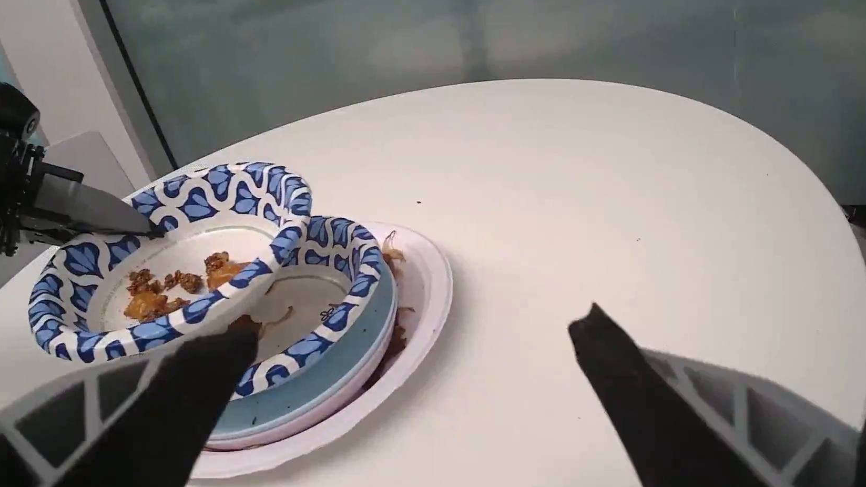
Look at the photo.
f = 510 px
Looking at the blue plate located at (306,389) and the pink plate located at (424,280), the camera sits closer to the blue plate.
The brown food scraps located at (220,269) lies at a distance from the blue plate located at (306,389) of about 0.121m.
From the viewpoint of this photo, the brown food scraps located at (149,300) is 0.328m away.
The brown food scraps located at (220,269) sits 0.345m from the camera.
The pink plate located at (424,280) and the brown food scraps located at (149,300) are 0.189m apart.
